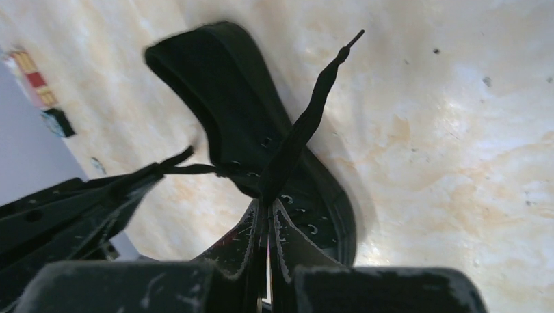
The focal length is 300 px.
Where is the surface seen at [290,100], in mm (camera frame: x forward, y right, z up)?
(245, 11, 46)

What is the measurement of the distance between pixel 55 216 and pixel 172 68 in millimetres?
125

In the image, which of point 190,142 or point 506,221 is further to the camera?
point 190,142

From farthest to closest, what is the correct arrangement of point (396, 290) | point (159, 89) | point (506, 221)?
point (159, 89), point (506, 221), point (396, 290)

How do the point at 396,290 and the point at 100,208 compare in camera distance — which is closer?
the point at 396,290

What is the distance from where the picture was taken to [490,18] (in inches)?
5.93

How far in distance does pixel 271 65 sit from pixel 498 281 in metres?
0.24

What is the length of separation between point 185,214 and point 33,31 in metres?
0.36

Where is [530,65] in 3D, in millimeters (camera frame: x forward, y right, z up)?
(151, 129, 47)

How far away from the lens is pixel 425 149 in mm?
203

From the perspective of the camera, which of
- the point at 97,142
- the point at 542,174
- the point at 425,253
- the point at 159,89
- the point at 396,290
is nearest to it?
the point at 396,290

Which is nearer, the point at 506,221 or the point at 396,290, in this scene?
the point at 396,290

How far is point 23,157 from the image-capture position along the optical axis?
605 mm

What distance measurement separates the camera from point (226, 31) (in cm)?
22.2

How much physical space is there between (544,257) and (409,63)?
0.519 feet

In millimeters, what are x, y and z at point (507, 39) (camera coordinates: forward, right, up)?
(151, 118, 59)

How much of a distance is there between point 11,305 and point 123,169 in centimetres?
37.1

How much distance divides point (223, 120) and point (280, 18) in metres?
0.08

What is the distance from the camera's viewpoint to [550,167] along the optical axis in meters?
0.17

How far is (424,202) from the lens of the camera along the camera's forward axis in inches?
8.78

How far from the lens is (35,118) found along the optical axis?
62.0cm

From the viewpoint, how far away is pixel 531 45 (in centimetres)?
14.7

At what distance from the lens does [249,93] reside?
218mm
